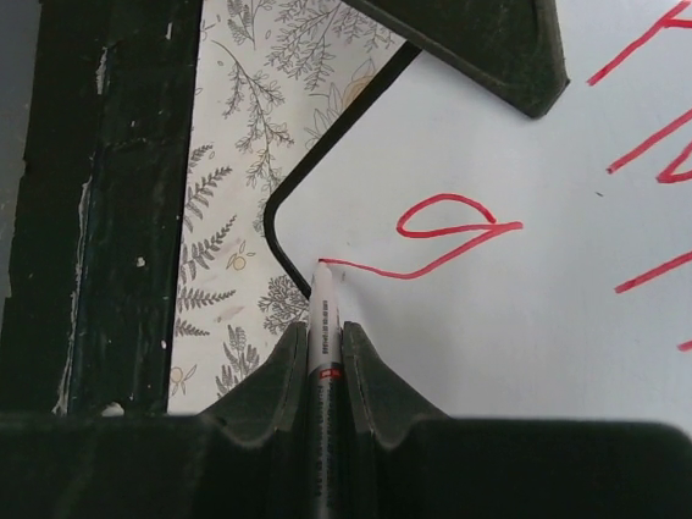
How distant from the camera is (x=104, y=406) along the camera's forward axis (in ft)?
0.909

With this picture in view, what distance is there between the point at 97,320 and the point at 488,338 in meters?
0.232

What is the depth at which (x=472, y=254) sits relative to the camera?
166 millimetres

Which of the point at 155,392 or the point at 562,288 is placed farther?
the point at 155,392

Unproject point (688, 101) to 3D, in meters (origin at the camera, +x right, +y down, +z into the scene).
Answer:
(0.087, -0.040, 0.124)

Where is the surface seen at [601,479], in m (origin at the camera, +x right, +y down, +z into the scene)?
(0.017, 0.015, 0.032)

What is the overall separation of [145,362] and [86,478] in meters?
0.269

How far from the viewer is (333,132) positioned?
178 millimetres

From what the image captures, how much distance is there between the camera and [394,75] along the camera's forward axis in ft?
0.522

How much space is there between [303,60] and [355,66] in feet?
0.105

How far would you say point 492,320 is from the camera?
17.1cm

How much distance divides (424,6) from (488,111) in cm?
3.6

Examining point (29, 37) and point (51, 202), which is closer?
point (51, 202)

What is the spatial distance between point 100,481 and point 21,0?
419 millimetres

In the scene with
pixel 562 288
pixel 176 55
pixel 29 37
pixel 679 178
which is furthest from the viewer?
pixel 29 37

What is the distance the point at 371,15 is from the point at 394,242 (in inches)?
3.03

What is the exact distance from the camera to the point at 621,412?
6.22 inches

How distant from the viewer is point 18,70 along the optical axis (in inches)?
12.79

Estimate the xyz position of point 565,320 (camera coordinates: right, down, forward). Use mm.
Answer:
(72, 20, 158)

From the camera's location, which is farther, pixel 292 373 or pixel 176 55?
pixel 176 55

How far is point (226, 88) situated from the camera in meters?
0.288

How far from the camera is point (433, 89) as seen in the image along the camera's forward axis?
0.155 m

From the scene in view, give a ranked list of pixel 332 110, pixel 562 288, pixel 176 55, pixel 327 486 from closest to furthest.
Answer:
pixel 327 486 < pixel 562 288 < pixel 332 110 < pixel 176 55
